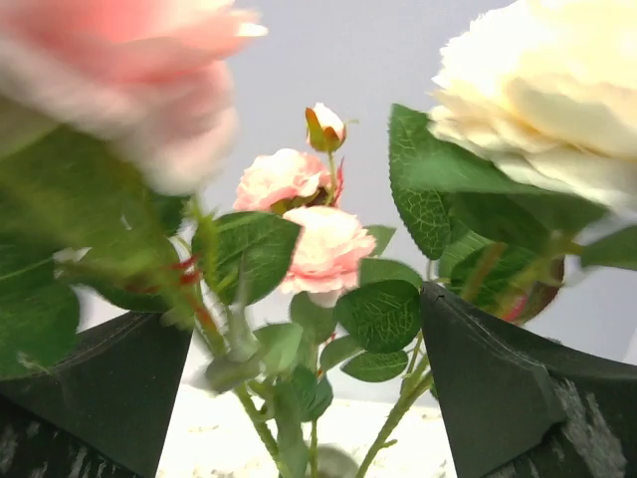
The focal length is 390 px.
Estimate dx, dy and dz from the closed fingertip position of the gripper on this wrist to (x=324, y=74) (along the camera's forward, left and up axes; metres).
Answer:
(0.301, -0.010, 0.212)

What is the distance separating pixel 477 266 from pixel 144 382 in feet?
0.347

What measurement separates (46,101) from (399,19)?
1.451 ft

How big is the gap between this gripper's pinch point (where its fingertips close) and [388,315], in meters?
0.033

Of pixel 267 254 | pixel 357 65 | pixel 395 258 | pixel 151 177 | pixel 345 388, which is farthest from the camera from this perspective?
pixel 345 388

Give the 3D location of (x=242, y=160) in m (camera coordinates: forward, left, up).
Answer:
(0.498, 0.101, 0.102)

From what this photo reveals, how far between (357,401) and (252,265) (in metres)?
0.585

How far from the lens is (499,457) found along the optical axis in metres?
0.082

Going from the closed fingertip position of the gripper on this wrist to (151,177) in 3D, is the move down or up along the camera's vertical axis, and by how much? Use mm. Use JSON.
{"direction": "up", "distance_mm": 33}

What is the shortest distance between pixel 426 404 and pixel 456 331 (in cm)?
60.7

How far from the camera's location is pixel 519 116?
0.294ft

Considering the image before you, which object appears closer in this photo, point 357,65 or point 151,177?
point 151,177

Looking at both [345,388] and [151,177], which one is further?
[345,388]

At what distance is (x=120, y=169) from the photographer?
78 millimetres

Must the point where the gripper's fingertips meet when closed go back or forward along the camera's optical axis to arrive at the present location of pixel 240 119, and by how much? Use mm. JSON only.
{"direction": "forward", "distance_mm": 329}

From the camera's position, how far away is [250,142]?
0.489m

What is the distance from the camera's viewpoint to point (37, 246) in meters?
0.076

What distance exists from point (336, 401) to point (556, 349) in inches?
24.09

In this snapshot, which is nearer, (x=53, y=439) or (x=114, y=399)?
(x=53, y=439)

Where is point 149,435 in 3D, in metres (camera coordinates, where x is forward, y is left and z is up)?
(0.109, 0.048, -0.055)

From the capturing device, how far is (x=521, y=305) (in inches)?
4.84

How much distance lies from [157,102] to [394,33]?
42.3 cm

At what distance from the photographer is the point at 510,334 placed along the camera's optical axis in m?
0.092

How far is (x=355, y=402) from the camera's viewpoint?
643 millimetres

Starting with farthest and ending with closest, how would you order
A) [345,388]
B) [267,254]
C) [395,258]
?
[345,388] → [395,258] → [267,254]

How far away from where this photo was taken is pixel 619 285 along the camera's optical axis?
52.3 cm

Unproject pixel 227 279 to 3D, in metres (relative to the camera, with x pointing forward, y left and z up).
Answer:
(0.123, 0.029, -0.012)
